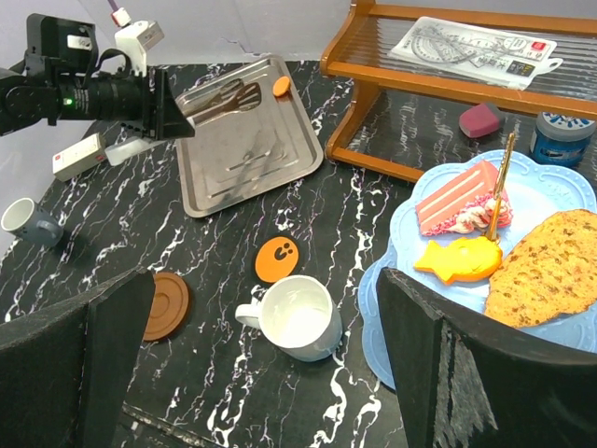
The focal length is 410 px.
the cookie offset left or right of the jaws - 19.8 cm right
approach-axis distance from fingertips to the light-blue stand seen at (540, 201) - 13.2 cm
sideways offset of the light-blue stand from fingertips - 21.0 cm right
the orange fish cake seen at (458, 259) separation from fingertips - 21.5 cm
the white mug L/R of the jaws - right
jaw tip to the pink cake seen at (458, 198) distance - 22.9 cm
